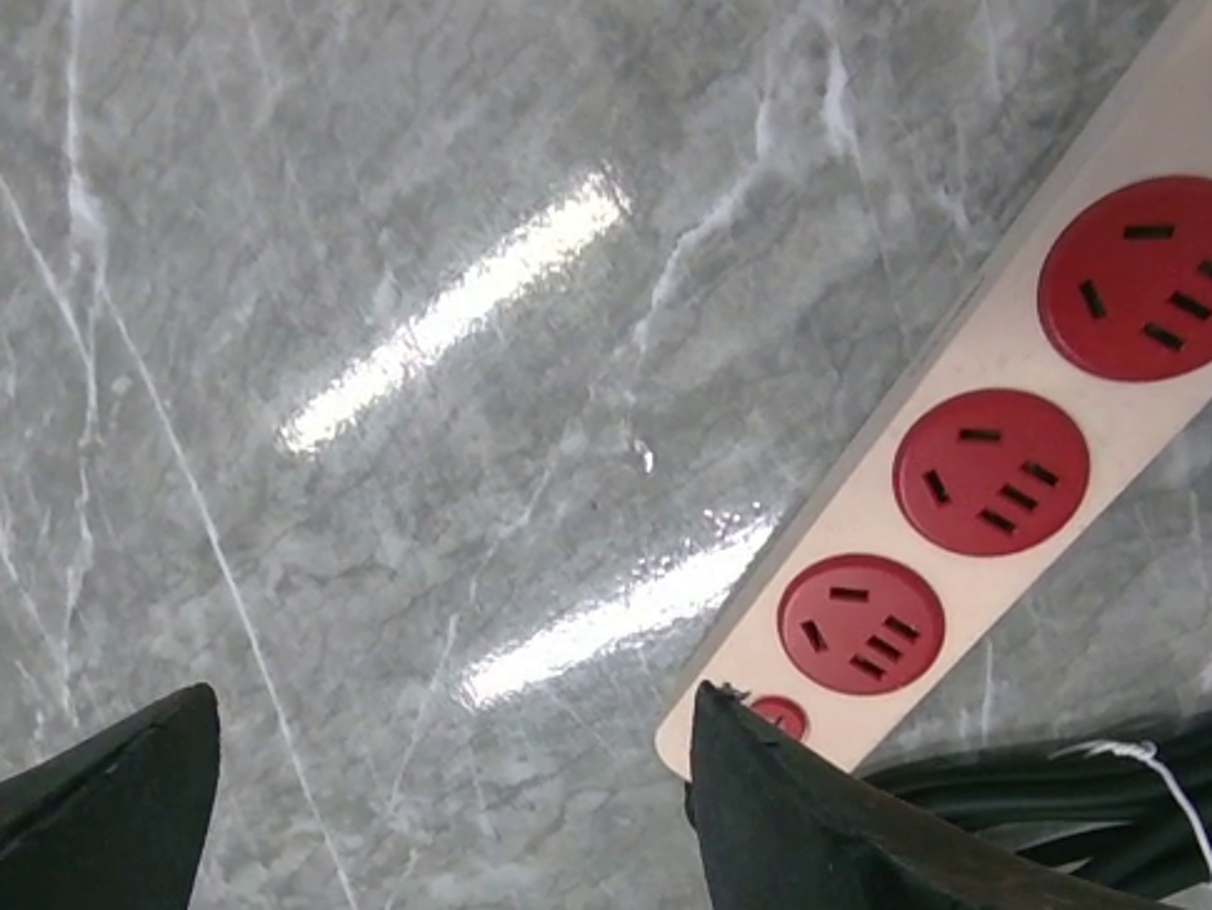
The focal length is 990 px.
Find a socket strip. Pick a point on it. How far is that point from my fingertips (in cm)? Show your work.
Where the fingertips would meet: at (448, 710), depth ≈ 14.9 cm
Socket strip: at (1168, 123), depth ≈ 16.7 cm
Ahead = object depth − fingertip depth = 16.7 − 14.9 = 1.8 cm
Right of the fingertips ≈ 12.3 cm
Down from the fingertips ≈ -9.8 cm
Distance = √(ahead² + right² + down²) = √(1.8² + 12.3² + (-9.8)²) = 15.8 cm
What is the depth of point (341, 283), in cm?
27.5
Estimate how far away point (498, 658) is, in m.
0.312
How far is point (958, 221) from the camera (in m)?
0.211
